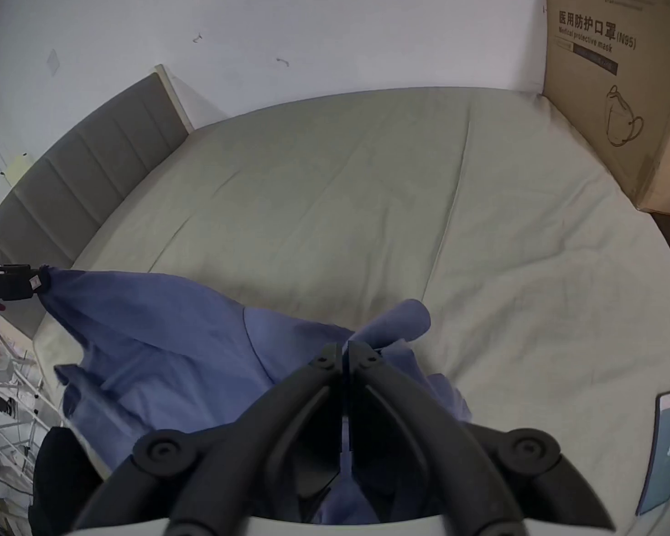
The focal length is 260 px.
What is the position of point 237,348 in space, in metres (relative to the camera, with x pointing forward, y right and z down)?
(0.224, -0.090, 0.076)

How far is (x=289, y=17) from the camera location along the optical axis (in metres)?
0.570

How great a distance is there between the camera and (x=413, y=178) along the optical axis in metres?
0.405

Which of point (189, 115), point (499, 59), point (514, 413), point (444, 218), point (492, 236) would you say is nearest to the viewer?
point (514, 413)

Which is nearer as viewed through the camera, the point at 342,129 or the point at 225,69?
the point at 342,129

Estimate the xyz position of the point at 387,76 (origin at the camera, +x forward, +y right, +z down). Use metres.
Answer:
(0.696, 0.177, -0.639)

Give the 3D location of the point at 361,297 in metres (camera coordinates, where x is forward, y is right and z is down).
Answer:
(0.302, 0.031, 0.034)

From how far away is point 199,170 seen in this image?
2.137ft

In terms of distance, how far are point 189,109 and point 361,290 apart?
123.5 cm

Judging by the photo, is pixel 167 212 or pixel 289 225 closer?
pixel 289 225

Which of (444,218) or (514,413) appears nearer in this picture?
(514,413)

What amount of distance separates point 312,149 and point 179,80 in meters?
0.908

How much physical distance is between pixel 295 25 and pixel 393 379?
991 mm

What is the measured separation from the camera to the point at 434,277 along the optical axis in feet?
0.958

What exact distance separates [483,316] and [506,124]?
49.5cm

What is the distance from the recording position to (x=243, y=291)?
1.143 feet

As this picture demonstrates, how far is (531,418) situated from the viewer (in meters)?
0.177

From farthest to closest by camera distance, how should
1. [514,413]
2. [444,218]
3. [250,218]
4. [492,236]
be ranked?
[250,218], [444,218], [492,236], [514,413]

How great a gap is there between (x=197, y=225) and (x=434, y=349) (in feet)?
1.560

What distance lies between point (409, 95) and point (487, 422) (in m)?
0.814

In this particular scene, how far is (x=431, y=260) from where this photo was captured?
0.307 m

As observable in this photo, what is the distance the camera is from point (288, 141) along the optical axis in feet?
1.980

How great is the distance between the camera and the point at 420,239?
329mm
